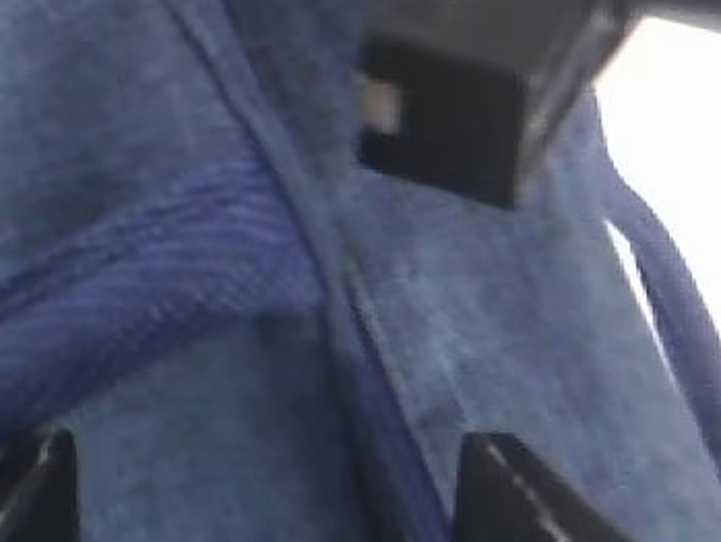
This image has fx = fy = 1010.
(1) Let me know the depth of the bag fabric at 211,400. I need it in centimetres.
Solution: 12.7
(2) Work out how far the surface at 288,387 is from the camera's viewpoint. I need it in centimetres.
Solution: 12.9
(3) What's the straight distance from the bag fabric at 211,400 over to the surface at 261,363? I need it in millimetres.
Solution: 8
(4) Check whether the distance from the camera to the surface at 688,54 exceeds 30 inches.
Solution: No
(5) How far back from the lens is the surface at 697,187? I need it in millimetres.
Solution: 551
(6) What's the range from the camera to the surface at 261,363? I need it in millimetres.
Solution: 128
